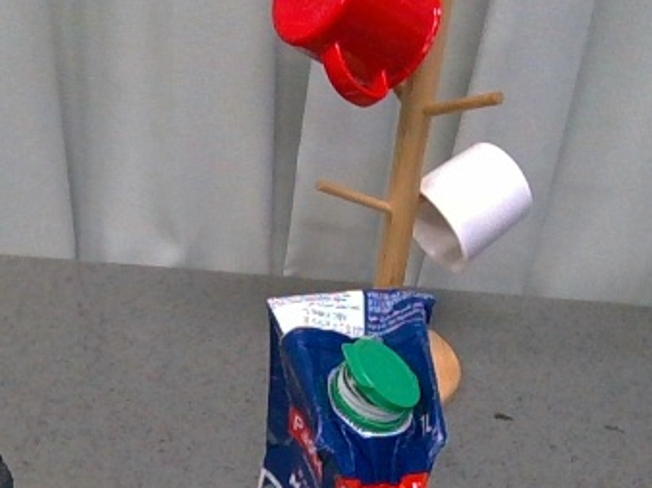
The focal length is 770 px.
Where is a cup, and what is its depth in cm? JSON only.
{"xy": [475, 195], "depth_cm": 51.8}
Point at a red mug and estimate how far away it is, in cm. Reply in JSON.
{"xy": [350, 4], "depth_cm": 40.0}
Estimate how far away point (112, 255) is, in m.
0.74
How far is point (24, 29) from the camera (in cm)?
62.3
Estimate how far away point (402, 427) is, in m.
0.27
